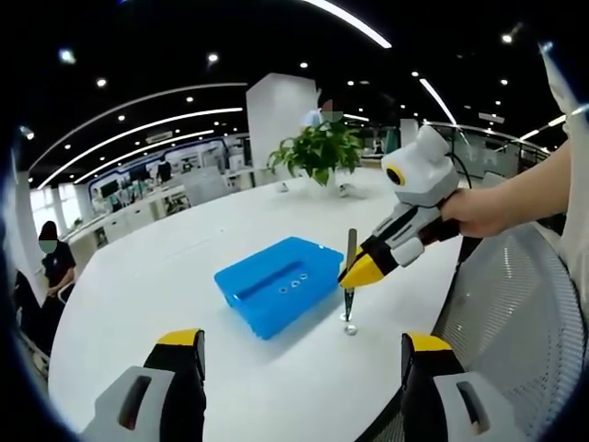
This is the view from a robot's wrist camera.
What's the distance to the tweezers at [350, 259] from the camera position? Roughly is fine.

22 centimetres

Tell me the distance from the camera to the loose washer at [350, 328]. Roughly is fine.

23 centimetres

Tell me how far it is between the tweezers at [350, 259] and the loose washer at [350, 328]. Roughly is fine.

9 centimetres

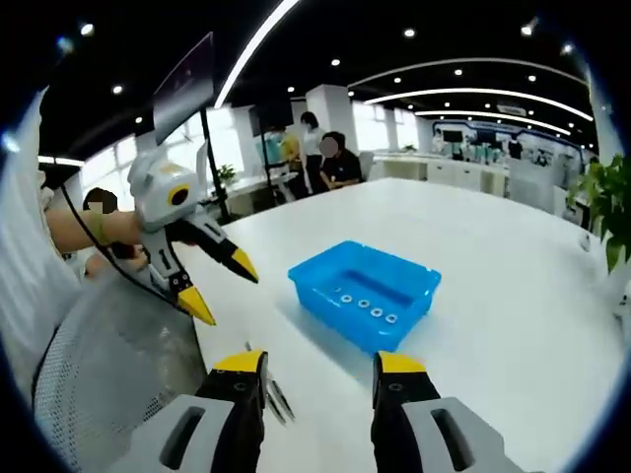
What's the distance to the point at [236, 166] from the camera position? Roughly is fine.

378 centimetres

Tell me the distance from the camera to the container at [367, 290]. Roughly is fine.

30 centimetres

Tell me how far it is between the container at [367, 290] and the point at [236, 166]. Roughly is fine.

432 centimetres

